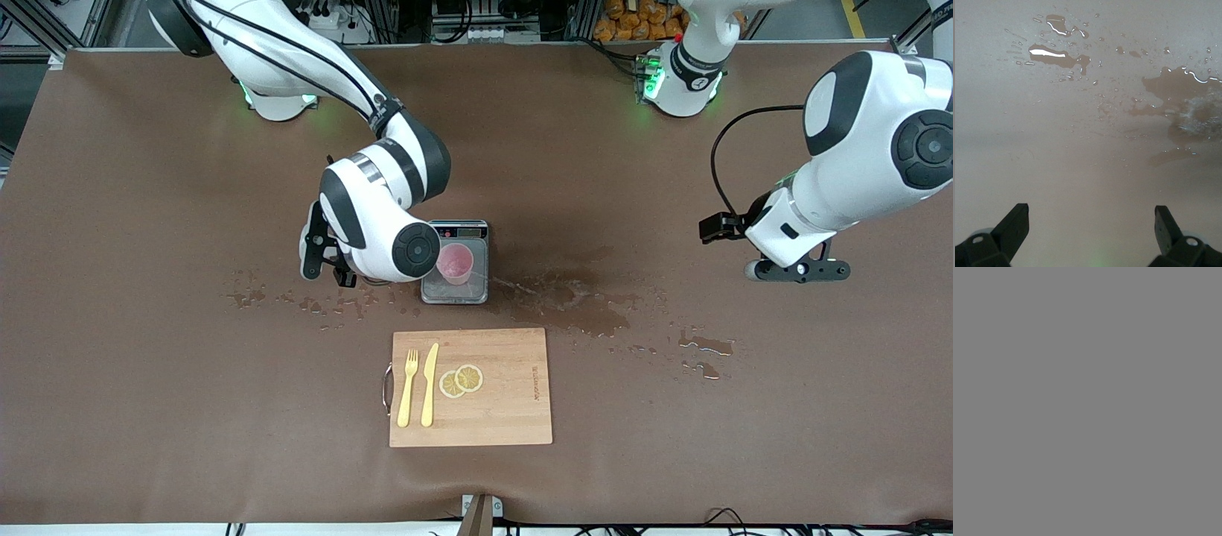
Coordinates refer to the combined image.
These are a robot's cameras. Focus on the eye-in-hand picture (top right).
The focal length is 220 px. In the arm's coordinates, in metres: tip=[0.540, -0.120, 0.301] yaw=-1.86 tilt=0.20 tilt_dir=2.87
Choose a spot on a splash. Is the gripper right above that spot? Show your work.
Splash: pixel (1215, 114)
Going straight down, the gripper lands at: (1100, 124)
Error right in the picture ≈ 0.244 m
Error up in the picture ≈ 0.018 m
Picture right, in the arm's axes = (cos(yaw), sin(yaw)) = (cos(-1.86), sin(-1.86)) = (-0.285, -0.958)
Picture up, in the arm's axes = (-sin(yaw), cos(yaw)) = (0.958, -0.285)
Move = error right · picture right + error up · picture up = 0.244 · (-0.285, -0.958) + 0.018 · (0.958, -0.285) = (-0.052, -0.239) m
Goal = tip + move = (0.540, -0.120) + (-0.052, -0.239) = (0.488, -0.359) m
Distance to move = √((-0.052)² + (-0.239)²) = 0.245 m
Lined up (within 0.02 m)? 0.245 ≥ 0.02, so no
